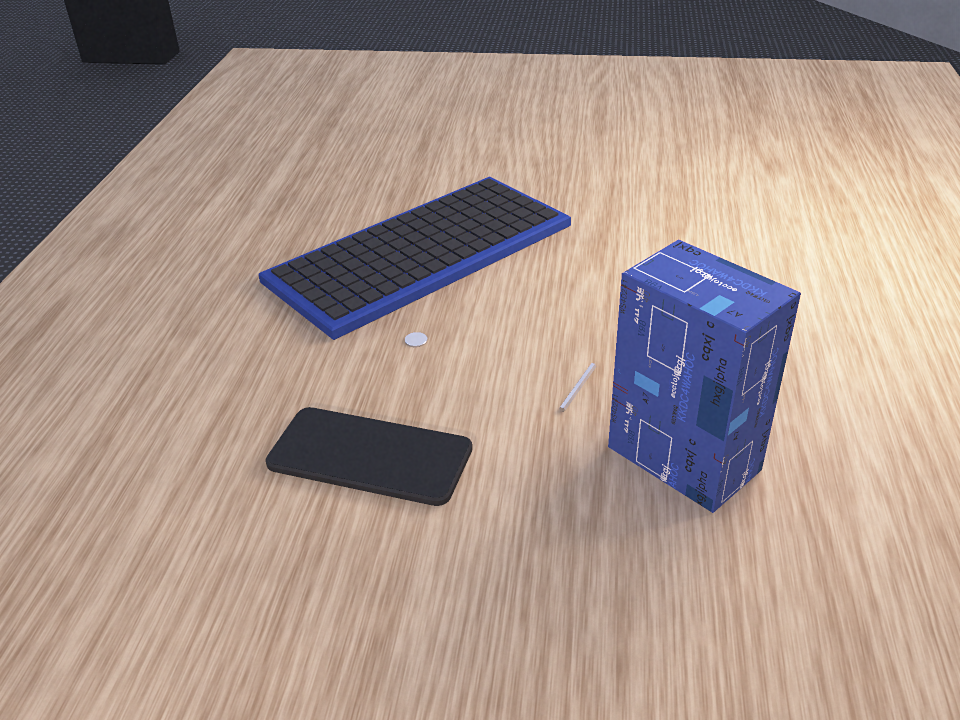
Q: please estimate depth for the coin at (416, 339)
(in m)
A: 0.828 meters
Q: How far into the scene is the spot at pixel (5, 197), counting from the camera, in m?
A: 2.518 meters
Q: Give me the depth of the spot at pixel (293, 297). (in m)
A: 0.866 meters
